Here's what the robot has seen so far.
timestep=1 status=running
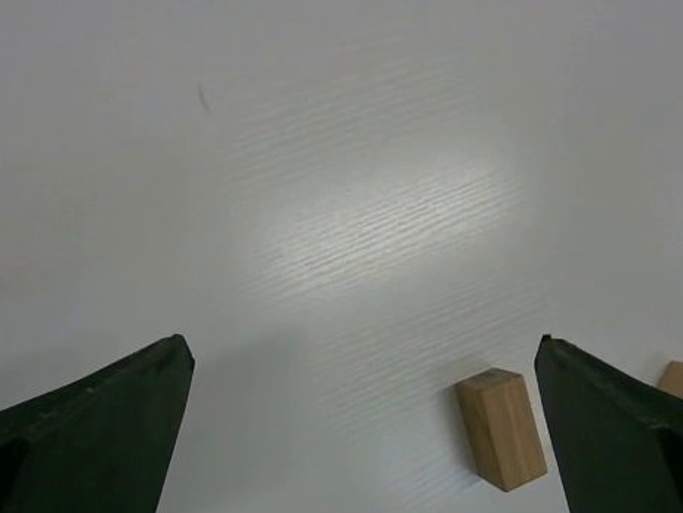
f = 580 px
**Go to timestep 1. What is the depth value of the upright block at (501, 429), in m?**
Roughly 0.306 m.

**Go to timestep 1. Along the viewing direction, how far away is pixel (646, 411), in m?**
Roughly 0.089 m.

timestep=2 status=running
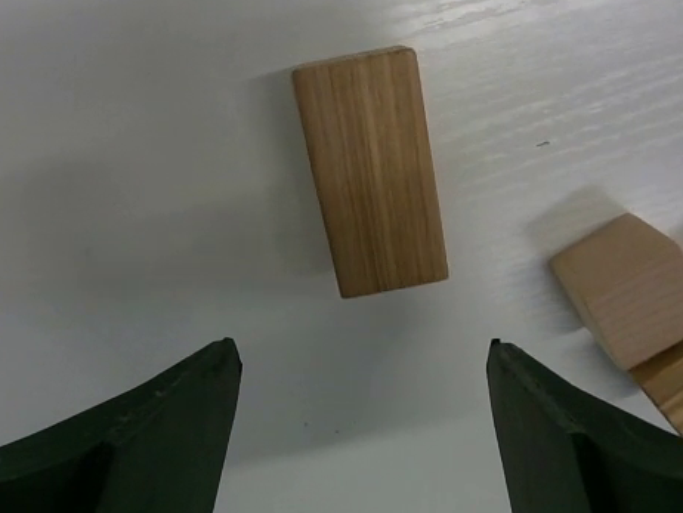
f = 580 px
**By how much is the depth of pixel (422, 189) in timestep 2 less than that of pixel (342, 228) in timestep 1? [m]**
0.167 m.

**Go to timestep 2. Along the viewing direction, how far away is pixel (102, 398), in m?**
Roughly 0.203 m.

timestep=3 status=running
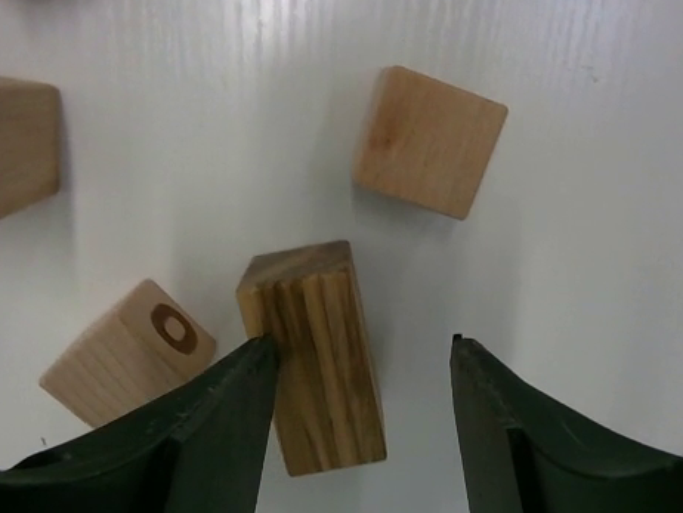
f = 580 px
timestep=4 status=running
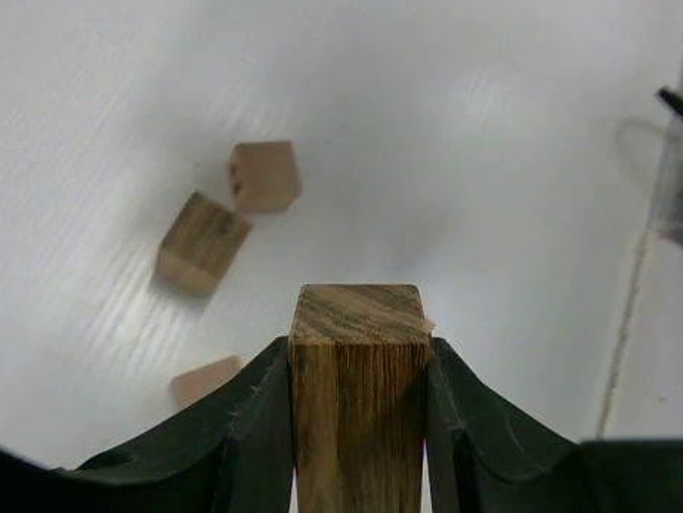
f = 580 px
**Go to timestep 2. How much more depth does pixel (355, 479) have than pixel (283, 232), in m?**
Roughly 0.034 m.

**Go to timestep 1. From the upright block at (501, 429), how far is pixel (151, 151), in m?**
Roughly 0.232 m.

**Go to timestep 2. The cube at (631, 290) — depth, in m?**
Roughly 0.167 m.

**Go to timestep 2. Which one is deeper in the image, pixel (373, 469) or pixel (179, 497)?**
Pixel (373, 469).

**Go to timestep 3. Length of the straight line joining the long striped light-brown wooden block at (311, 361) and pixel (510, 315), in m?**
Roughly 0.070 m.

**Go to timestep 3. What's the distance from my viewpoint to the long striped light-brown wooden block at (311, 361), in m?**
Roughly 0.154 m.

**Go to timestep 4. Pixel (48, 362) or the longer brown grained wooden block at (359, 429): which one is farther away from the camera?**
Pixel (48, 362).

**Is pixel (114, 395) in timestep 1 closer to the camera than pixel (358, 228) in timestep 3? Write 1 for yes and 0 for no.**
1

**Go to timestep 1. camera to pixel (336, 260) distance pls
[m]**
Roughly 0.315 m.

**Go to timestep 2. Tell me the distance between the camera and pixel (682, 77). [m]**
Roughly 0.164 m.

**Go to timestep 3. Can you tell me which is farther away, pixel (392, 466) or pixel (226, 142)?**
Pixel (392, 466).

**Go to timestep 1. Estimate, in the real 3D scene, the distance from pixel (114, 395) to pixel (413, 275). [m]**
Roughly 0.229 m.

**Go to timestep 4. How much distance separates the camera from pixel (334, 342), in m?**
Roughly 0.122 m.

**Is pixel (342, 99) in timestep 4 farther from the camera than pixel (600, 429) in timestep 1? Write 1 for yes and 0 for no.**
1

